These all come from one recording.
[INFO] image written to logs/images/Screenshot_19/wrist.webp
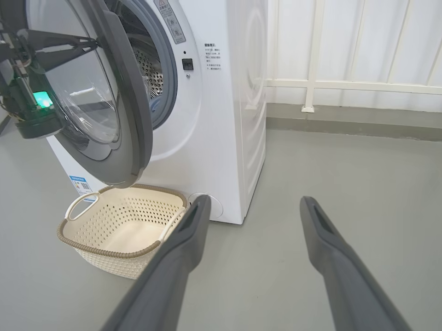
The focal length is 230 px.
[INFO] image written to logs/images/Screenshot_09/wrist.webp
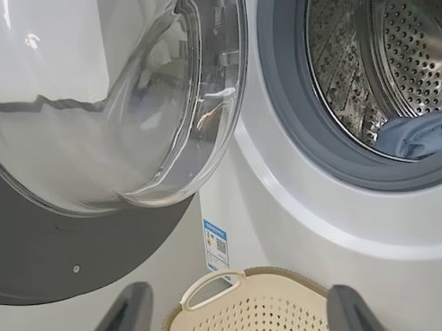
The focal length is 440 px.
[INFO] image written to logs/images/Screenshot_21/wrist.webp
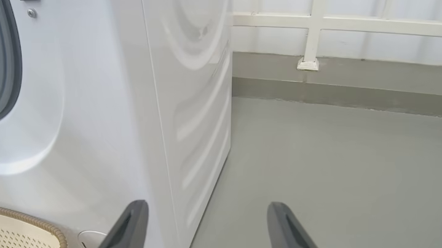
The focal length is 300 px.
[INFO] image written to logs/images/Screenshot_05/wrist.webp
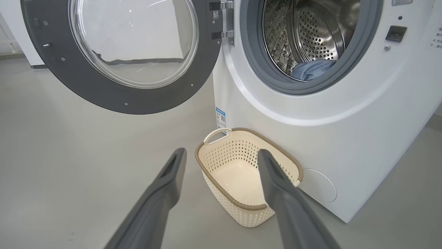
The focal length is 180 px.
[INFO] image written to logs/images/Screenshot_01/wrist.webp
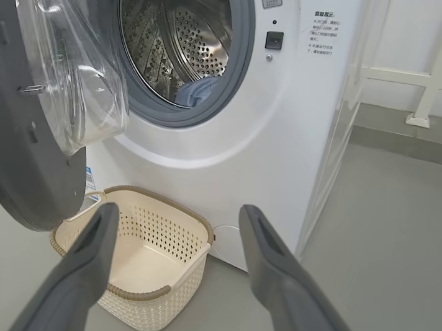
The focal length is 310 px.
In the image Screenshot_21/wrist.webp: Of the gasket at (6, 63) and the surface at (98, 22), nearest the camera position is the surface at (98, 22).
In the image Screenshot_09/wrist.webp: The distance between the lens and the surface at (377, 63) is 30.1 in.
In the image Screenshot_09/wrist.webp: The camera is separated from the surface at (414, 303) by 18.3 in.
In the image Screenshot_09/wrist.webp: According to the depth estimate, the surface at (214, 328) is 23.1 in from the camera.
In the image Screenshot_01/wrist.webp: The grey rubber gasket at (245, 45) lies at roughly 16.2 in from the camera.
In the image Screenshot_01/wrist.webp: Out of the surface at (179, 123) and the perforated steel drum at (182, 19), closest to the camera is the surface at (179, 123).
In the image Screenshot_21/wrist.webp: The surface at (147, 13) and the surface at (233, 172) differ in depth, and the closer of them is the surface at (147, 13).
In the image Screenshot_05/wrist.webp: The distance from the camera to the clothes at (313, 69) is 18.9 in.
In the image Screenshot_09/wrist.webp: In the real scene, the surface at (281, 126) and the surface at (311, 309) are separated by 9.7 in, point to point.
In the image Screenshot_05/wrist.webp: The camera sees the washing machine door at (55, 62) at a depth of 14.3 in.
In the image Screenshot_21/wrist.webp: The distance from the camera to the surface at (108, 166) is 13.0 in.
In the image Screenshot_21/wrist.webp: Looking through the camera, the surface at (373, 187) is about 26.6 in away.
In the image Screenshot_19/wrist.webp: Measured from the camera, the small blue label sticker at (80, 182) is 29.5 in away.
